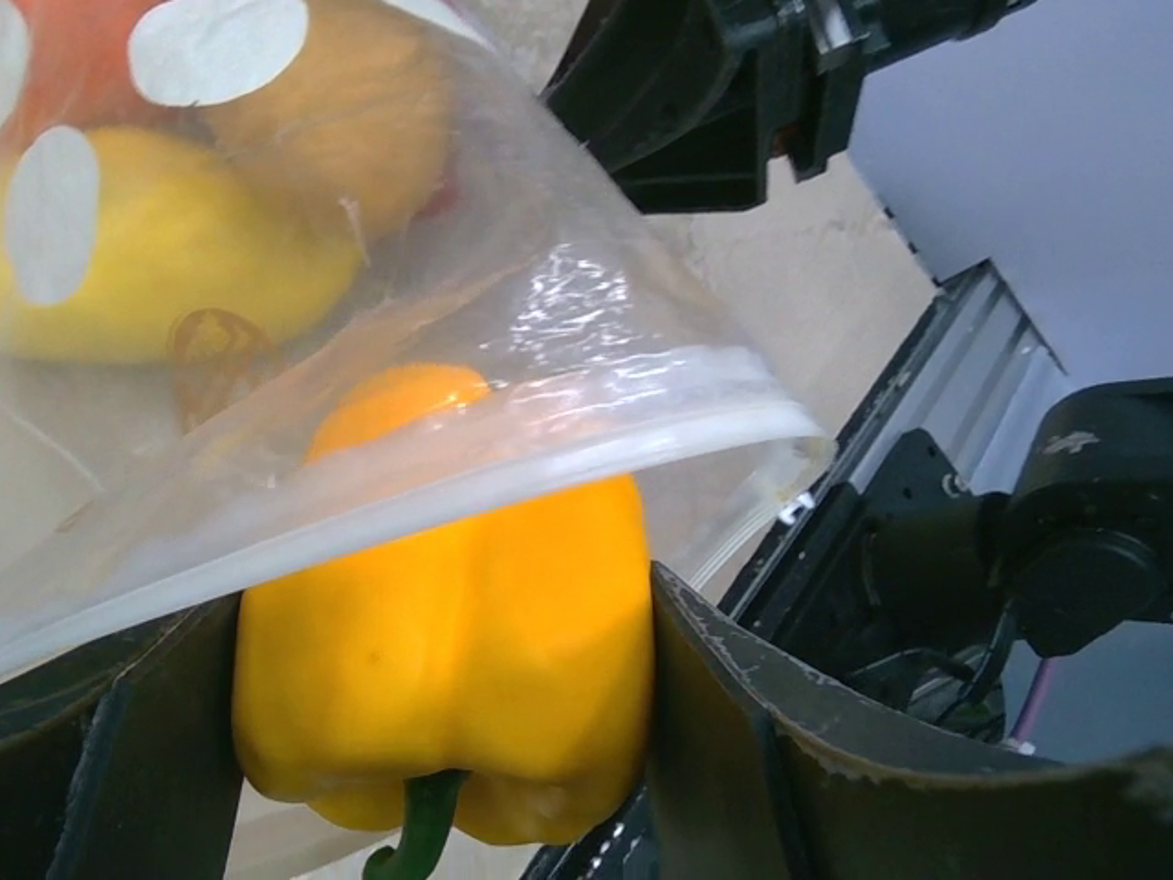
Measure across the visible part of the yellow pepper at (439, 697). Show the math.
Real size ≈ 6.0 cm
Edges: (236, 748), (651, 645)
Apparent size = √((651 − 236)² + (748 − 645)²) = 428 px
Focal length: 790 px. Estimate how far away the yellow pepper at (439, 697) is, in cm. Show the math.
Distance from the camera = focal length × real size ÷ apparent size = 790 × 6.0 ÷ 428 = 11.1 cm
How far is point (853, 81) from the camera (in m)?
0.20
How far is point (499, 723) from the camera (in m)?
0.10
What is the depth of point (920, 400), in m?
0.46
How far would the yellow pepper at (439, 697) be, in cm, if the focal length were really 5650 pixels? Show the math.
Distance from the camera = focal length × real size ÷ apparent size = 5650 × 6.0 ÷ 428 = 79.2 cm
